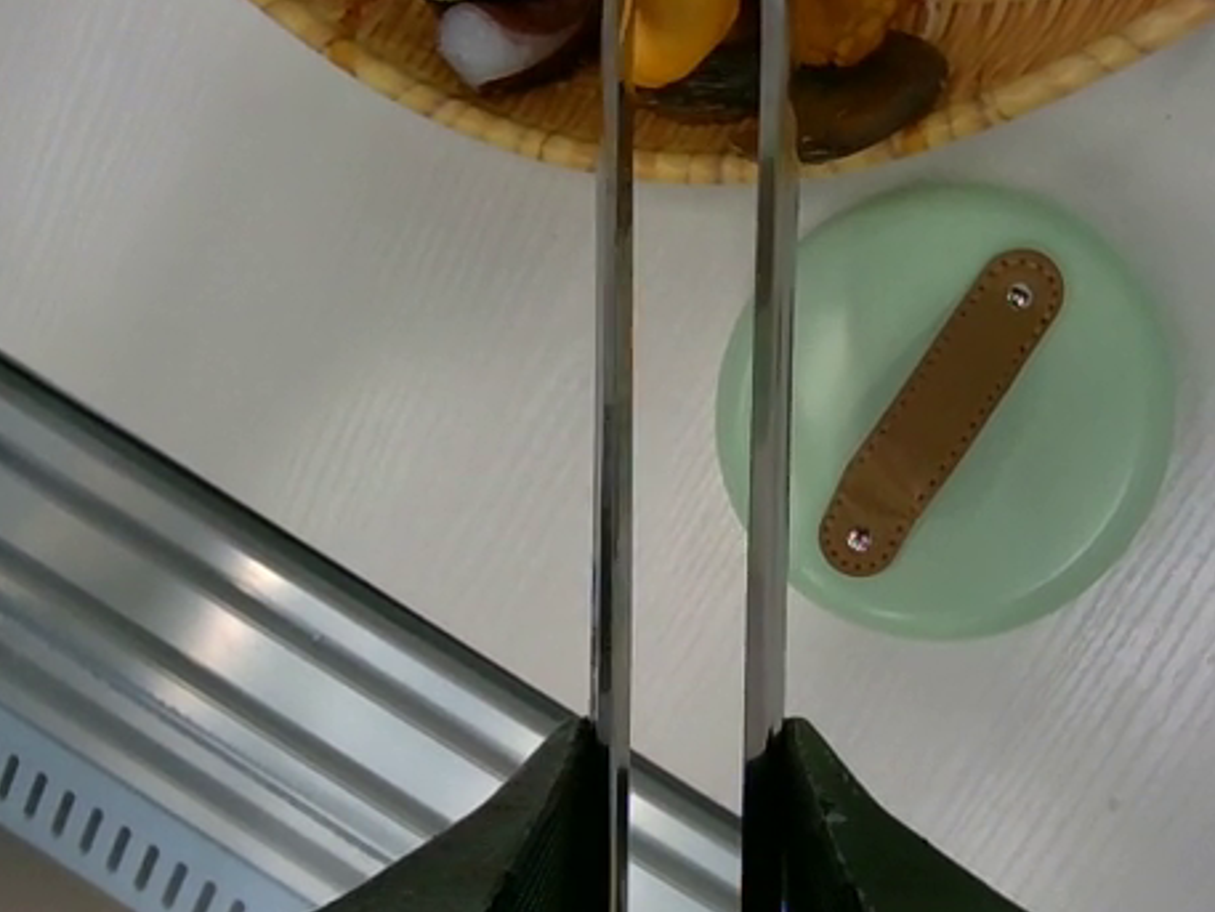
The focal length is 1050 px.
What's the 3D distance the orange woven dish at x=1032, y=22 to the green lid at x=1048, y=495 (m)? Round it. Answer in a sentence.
A string stretched from the orange woven dish at x=1032, y=22 to the green lid at x=1048, y=495 would measure 0.10 meters.
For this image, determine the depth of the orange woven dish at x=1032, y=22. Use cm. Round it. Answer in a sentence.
The z-distance from the camera to the orange woven dish at x=1032, y=22 is 22 centimeters.
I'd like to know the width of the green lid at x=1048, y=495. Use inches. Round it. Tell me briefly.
Width-wise, the green lid at x=1048, y=495 comes in at 3 inches.
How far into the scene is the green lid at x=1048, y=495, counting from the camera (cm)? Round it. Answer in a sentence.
The z-distance from the camera to the green lid at x=1048, y=495 is 24 centimeters.
